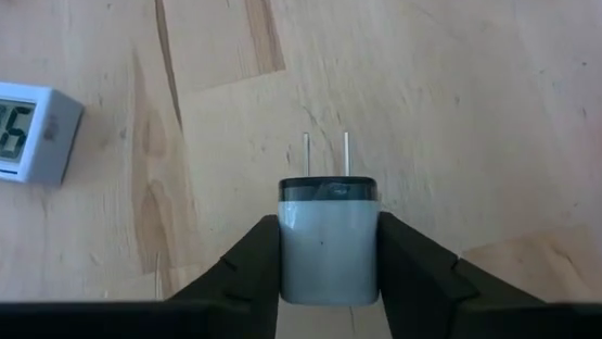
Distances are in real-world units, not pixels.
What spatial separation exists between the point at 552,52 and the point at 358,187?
0.311 ft

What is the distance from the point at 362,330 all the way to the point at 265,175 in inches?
2.30

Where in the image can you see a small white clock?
[2, 130]

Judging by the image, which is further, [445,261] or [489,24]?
[489,24]

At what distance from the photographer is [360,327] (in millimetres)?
108

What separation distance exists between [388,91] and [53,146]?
0.397ft

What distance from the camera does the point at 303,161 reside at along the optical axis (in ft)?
0.399

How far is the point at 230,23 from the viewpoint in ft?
0.451

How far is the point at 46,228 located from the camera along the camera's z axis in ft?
0.409

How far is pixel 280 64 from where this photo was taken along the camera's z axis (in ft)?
0.433

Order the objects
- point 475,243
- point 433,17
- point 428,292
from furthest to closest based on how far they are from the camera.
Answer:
1. point 433,17
2. point 475,243
3. point 428,292

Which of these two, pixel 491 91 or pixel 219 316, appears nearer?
pixel 219 316

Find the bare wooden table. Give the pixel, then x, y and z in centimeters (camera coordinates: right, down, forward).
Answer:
(469,87), at (5.9, -2.9, 12.3)

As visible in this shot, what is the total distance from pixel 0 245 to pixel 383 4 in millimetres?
167

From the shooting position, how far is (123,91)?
13.5 cm

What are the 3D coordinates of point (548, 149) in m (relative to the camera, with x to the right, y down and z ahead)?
(0.081, -0.007, 0.115)

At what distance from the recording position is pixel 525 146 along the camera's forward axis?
0.379ft

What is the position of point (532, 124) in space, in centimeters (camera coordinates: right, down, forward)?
(7.7, -1.5, 11.7)

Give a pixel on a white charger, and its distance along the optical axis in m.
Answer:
[327, 243], 0.084 m

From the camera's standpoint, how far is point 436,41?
0.424 ft
